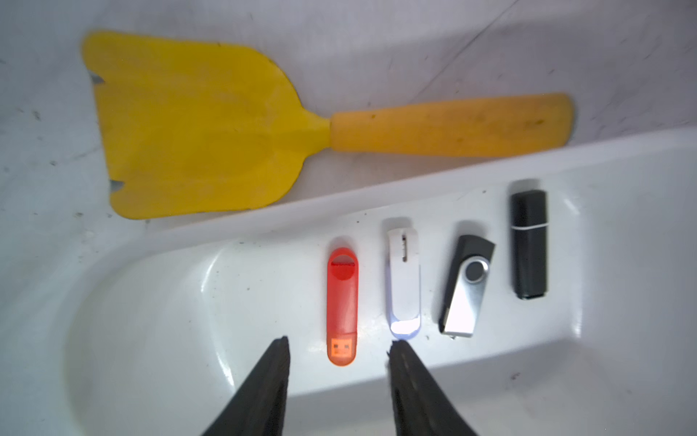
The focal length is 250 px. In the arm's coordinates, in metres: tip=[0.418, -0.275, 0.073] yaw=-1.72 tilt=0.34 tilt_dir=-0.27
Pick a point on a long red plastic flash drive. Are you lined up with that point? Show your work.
Long red plastic flash drive: pixel (342, 267)
Going straight down, the gripper lands at: (340, 303)
Gap right in the picture ≈ 0.001 m
Gap up in the picture ≈ 0.018 m
Picture right, in the arm's axes = (cos(yaw), sin(yaw)) = (cos(-1.72), sin(-1.72)) = (-0.149, -0.989)
Picture up, in the arm's axes = (-sin(yaw), cos(yaw)) = (0.989, -0.149)
Move = gap right * picture right + gap up * picture up = 0.001 * (-0.149, -0.989) + 0.018 * (0.989, -0.149) = (0.018, -0.004) m
Goal = tip + move = (0.418, -0.275) + (0.018, -0.004) = (0.436, -0.279) m
Distance to move = sqrt(0.018^2 + (-0.004)^2) = 0.018 m
Lined up (within 0.02 m)? 0.018 < 0.02, so yes
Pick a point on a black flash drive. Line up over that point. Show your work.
Black flash drive: pixel (528, 203)
Going straight down, the gripper lands at: (340, 303)
Gap right in the picture ≈ 0.099 m
Gap up in the picture ≈ 0.051 m
Picture right, in the arm's axes = (cos(yaw), sin(yaw)) = (cos(-1.72), sin(-1.72)) = (-0.149, -0.989)
Picture up, in the arm's axes = (-sin(yaw), cos(yaw)) = (0.989, -0.149)
Move = gap right * picture right + gap up * picture up = 0.099 * (-0.149, -0.989) + 0.051 * (0.989, -0.149) = (0.036, -0.106) m
Goal = tip + move = (0.418, -0.275) + (0.036, -0.106) = (0.454, -0.381) m
Distance to move = sqrt(0.036^2 + (-0.106)^2) = 0.112 m
Already lined up (within 0.02 m)? 0.112 >= 0.02, so no
